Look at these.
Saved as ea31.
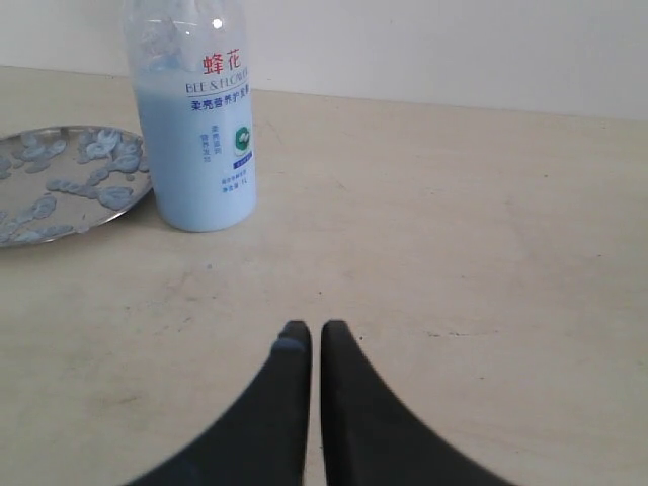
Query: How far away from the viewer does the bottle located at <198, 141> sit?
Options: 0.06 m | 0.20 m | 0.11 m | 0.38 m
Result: 0.38 m
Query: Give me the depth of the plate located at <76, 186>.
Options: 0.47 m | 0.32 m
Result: 0.47 m
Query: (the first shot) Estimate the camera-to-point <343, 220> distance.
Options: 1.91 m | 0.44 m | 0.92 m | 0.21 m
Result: 0.44 m
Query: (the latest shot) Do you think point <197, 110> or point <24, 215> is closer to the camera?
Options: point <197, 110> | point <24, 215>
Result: point <197, 110>
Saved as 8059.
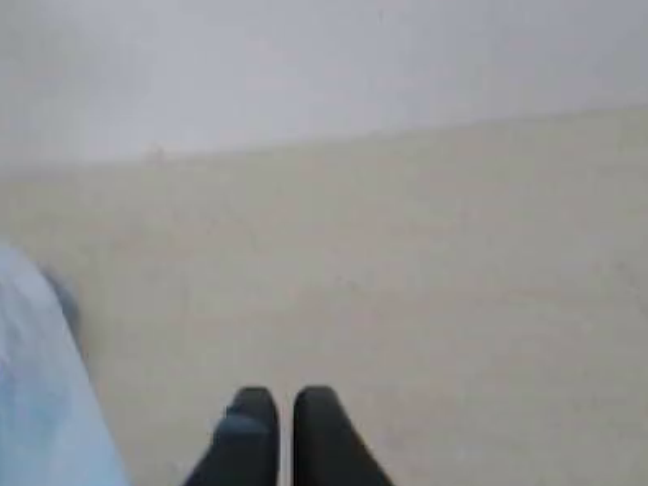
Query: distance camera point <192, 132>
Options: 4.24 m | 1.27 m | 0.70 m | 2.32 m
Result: 0.70 m
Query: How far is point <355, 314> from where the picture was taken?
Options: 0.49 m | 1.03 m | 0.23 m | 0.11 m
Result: 0.49 m
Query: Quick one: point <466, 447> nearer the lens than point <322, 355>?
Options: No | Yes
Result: Yes
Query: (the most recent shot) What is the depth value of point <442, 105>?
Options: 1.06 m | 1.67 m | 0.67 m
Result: 0.67 m
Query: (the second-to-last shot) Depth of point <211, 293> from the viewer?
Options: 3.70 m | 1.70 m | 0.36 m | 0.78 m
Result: 0.36 m
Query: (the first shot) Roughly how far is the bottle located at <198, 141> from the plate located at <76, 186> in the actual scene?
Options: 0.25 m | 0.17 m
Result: 0.17 m
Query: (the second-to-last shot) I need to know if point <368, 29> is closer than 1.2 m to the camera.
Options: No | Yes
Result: Yes
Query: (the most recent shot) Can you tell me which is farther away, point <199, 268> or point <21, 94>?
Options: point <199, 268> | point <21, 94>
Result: point <21, 94>
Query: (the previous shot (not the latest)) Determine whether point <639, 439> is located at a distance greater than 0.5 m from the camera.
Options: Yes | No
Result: No
